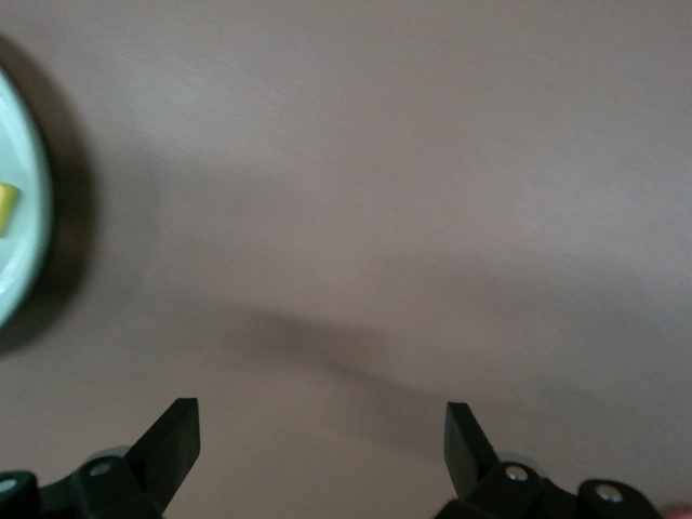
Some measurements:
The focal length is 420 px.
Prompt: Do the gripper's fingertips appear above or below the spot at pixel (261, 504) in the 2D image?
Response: above

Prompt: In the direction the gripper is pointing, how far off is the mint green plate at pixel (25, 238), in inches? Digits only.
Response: 1.9

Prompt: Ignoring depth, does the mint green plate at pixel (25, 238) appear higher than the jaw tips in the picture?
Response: yes

